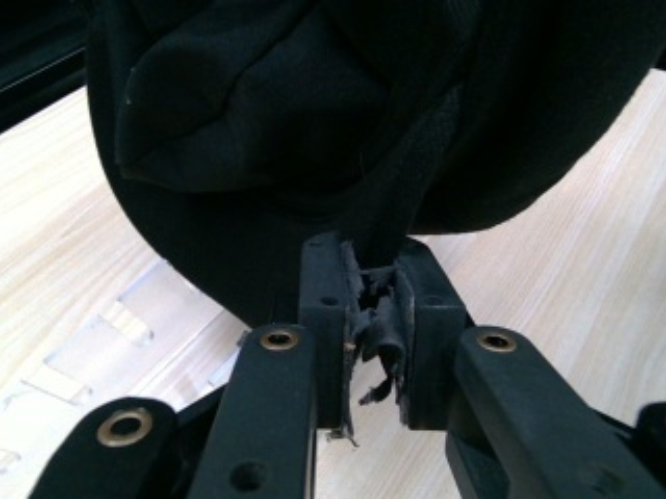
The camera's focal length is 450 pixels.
1. closest to cam between the surface at x=26, y=406 and the surface at x=209, y=67?
surface at x=209, y=67
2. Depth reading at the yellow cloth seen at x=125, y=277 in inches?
not visible
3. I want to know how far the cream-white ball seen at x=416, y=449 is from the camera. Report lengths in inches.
cream-white ball not visible
4. What's the depth of the black cloth seen at x=300, y=102 in this frame in inches?
5.1
